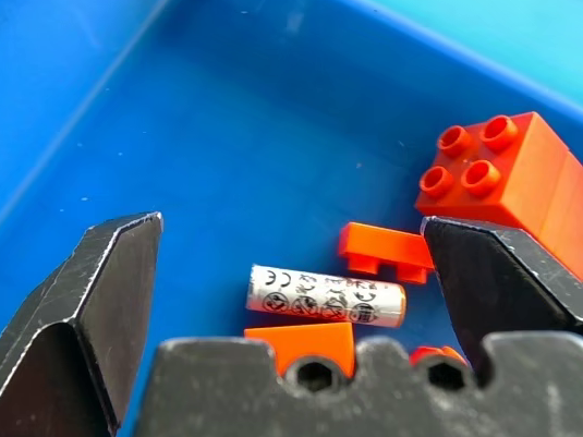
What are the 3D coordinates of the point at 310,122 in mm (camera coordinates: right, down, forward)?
(6, -35, 158)

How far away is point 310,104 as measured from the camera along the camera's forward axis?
0.16 metres

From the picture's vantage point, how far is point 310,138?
0.513ft

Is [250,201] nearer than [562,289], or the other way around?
[562,289]

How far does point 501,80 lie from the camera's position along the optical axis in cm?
15.9

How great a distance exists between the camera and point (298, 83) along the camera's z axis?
16.1cm

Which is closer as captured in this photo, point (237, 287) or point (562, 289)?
point (562, 289)

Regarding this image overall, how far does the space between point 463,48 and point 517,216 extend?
0.229 ft

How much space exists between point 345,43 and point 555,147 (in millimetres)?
80

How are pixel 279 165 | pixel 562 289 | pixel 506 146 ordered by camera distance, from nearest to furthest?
pixel 562 289 → pixel 506 146 → pixel 279 165

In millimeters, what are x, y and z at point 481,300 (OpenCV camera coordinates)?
(35, 15, 81)

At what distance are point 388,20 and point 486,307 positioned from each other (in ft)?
0.39

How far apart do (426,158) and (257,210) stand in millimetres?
64

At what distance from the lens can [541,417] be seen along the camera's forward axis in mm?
48

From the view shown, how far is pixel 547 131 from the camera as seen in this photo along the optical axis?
0.419 ft

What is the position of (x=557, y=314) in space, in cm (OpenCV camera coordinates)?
(3.8, 1.4, 6.3)

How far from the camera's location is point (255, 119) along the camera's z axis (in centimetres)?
15.5

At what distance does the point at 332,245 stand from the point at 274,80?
65 mm

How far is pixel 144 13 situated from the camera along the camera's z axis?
0.15m

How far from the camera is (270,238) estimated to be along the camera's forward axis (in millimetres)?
145

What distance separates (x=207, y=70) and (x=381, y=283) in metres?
0.10

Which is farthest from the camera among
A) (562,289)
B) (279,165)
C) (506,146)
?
(279,165)

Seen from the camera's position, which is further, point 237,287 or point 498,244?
point 237,287
